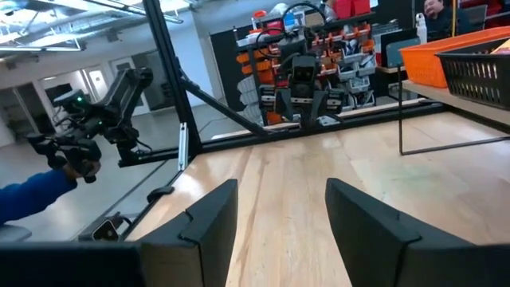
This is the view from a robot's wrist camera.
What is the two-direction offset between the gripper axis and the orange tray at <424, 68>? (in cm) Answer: 23.8 centimeters right / 3.0 centimeters up.
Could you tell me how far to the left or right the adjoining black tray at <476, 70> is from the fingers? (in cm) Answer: 20.8 centimeters right.
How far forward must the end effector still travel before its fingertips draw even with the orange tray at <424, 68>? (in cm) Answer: 30.0 centimeters.
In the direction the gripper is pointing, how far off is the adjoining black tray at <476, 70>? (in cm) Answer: 16.8 centimeters.
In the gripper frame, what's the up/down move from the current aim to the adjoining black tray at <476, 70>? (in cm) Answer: 3.6 centimeters up.
